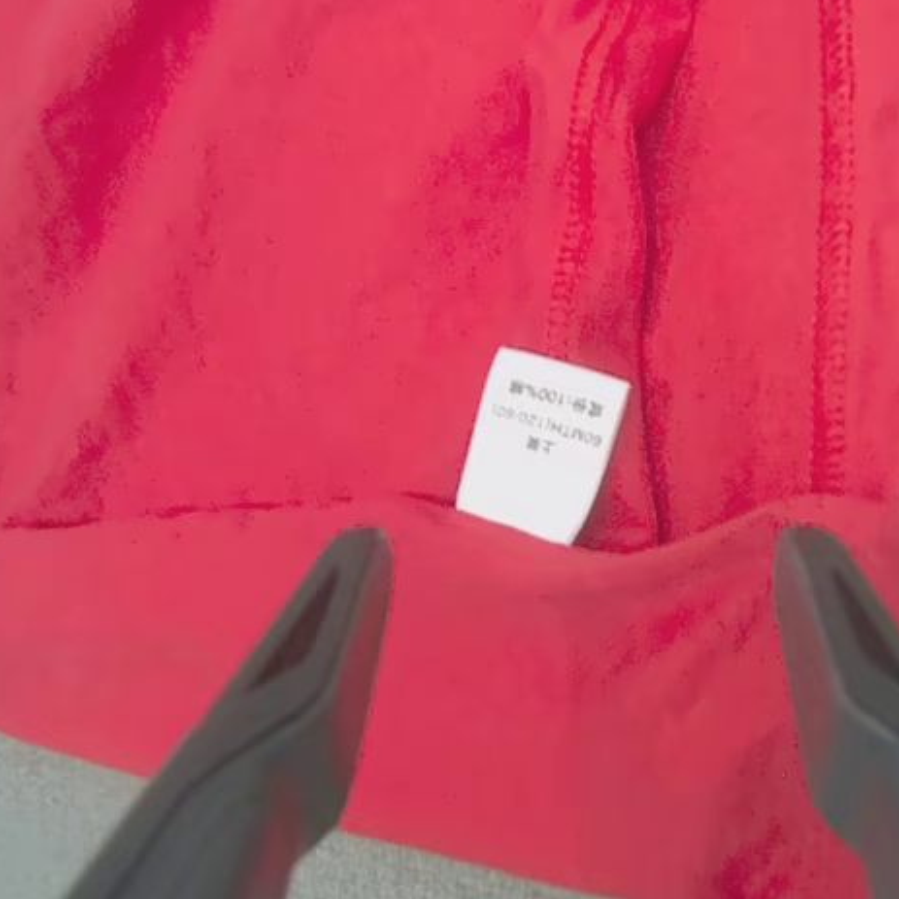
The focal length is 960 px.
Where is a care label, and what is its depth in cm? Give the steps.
Location: (540, 445)
Endpoints: (515, 528), (565, 363)
Size in the image = √((565 − 515)² + (528 − 363)²) = 172 px
Physical size ≈ 3.1 cm
Distance from the camera = focal length × physical size / size in the image = 960 × 3.1 / 172 = 17.3 cm
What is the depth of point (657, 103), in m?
0.177
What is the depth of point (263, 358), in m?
0.213
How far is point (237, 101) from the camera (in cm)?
21.4
